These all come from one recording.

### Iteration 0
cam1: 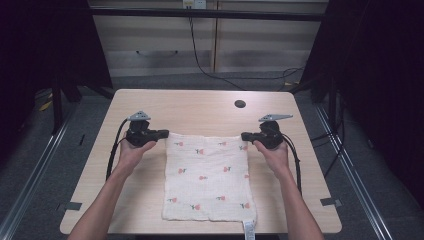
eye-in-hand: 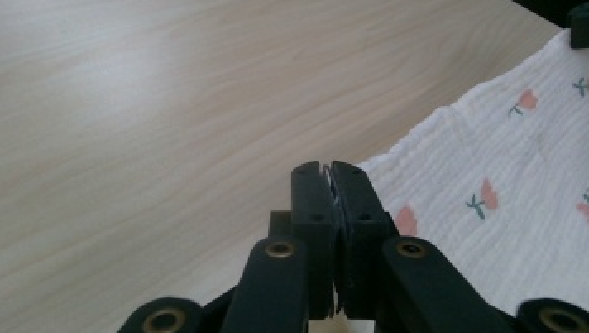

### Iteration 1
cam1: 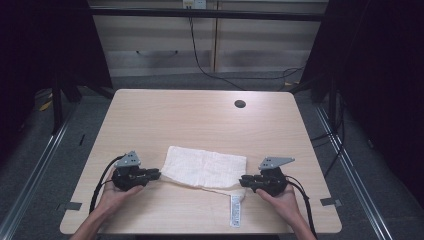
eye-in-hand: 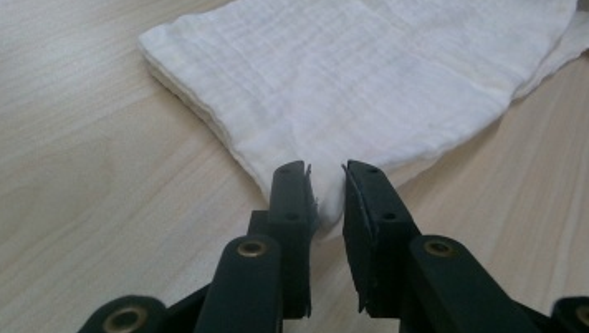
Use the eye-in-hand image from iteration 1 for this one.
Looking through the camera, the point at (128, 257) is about 4.8 inches away.
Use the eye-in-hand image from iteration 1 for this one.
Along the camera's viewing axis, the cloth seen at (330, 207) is 4.8 inches out.
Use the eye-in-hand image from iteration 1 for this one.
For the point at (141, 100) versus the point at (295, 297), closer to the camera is the point at (295, 297).
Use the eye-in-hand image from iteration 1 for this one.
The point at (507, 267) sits 5.6 inches from the camera.
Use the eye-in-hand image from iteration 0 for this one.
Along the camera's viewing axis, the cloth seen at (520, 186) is 8.6 inches out.
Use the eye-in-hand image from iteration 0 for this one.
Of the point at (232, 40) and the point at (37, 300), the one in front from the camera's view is the point at (37, 300).
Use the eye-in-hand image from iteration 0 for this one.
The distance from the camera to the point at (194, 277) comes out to 6.5 inches.
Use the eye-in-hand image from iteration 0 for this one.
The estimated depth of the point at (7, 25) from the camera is 9.6 inches.
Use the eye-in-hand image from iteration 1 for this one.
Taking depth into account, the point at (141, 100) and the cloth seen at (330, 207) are 4.0 inches apart.
